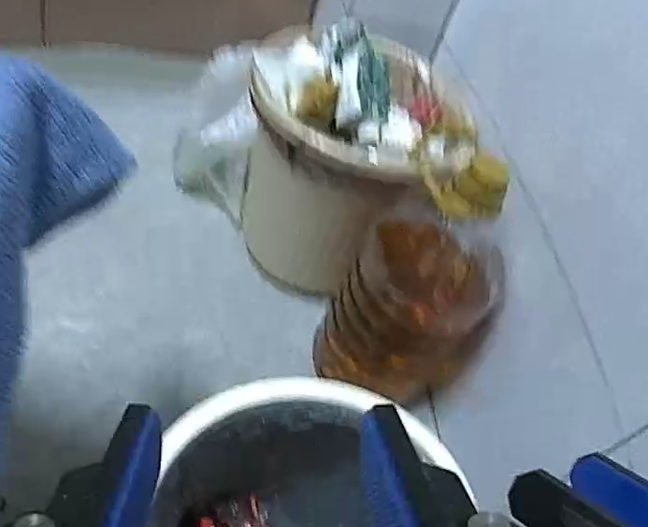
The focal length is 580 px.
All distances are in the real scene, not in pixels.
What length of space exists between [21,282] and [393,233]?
16.57 inches

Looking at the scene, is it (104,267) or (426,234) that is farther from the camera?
(104,267)

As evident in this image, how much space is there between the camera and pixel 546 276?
21.36 inches

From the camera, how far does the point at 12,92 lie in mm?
238

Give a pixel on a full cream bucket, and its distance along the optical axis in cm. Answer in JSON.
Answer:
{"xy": [296, 209], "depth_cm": 67.5}

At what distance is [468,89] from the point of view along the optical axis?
703 mm

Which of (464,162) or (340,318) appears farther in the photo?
(340,318)

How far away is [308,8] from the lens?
903 mm

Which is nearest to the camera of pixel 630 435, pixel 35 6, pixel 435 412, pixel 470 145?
pixel 630 435

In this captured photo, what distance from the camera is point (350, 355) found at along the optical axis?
655 millimetres

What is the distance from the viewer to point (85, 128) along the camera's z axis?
0.991 ft

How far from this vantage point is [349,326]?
63.4 cm

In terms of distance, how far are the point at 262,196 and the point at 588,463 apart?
0.565 metres

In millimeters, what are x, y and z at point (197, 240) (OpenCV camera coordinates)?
(-181, -34, 810)

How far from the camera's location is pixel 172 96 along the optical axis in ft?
3.266

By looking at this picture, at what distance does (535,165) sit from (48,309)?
0.604 m

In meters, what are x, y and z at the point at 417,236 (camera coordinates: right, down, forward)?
(0.100, -0.029, 0.609)

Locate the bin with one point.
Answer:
(443, 462)

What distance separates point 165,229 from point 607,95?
0.605 metres

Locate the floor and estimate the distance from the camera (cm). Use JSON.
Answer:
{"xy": [119, 316], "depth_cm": 69.8}
